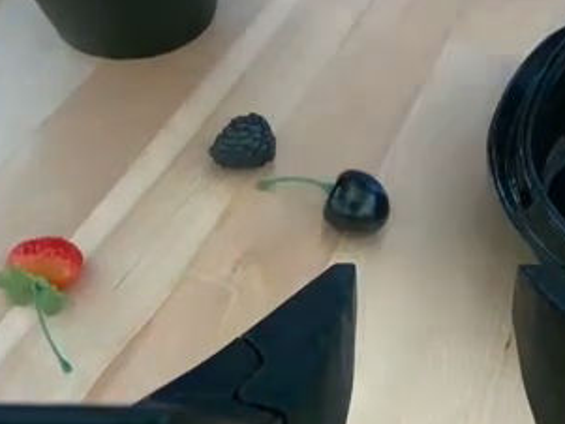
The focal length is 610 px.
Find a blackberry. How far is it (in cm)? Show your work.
Location: (243, 147)
Edges: (214, 140), (274, 140)
Span in pixels = 274 - 214 = 60 px
Real span ≈ 2.5 cm
Distance from the camera = focal length × real span / span in pixels = 610 × 2.5 / 60 = 25.4 cm
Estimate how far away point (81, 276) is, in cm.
22.3
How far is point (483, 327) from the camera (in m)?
0.229
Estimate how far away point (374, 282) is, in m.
0.234
